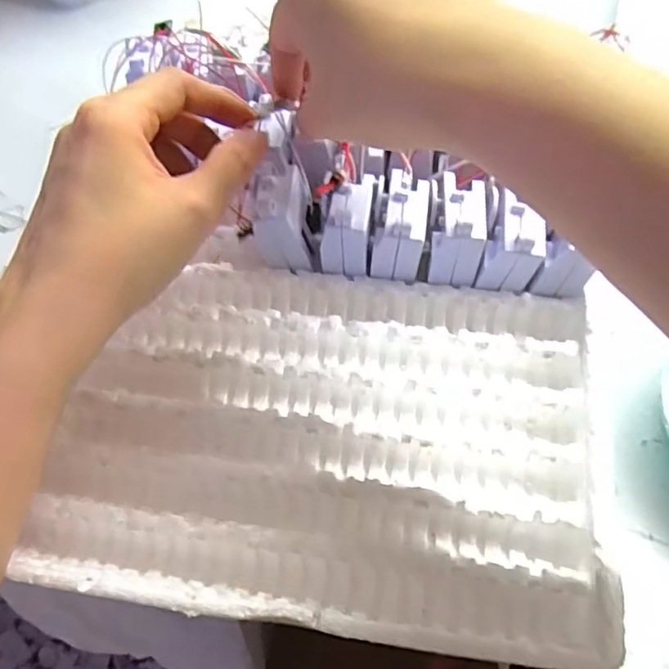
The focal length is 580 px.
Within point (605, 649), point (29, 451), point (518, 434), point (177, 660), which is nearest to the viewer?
point (605, 649)

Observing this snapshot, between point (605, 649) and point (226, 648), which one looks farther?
point (226, 648)

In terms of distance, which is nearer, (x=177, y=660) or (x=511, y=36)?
(x=511, y=36)

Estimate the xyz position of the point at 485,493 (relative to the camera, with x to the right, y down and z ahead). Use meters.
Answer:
(0.067, 0.070, 0.255)

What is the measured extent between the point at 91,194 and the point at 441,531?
0.652ft

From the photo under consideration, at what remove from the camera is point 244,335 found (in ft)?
0.98

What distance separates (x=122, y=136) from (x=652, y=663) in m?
0.29

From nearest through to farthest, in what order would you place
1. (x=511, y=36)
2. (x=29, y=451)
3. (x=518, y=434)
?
(x=511, y=36), (x=29, y=451), (x=518, y=434)

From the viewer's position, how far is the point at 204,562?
0.834ft

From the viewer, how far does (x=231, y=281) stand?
0.31m

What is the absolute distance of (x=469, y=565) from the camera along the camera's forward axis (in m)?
0.23

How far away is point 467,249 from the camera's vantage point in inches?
10.54

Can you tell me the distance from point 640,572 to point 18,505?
262 mm

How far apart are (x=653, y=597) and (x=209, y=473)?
0.641 feet

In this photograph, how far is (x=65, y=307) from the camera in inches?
8.56

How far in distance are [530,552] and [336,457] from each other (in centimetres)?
9.3

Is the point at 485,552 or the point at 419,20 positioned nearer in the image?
the point at 419,20

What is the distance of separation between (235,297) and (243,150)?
92 millimetres

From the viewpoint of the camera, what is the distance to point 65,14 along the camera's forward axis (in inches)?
19.23

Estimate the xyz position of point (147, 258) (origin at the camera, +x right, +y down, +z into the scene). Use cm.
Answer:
(-7.3, -3.0, 22.6)

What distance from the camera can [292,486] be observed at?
25.2 centimetres

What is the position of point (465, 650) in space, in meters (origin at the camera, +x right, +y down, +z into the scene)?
(0.049, 0.117, 0.213)

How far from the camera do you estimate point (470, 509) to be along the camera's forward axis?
240 mm
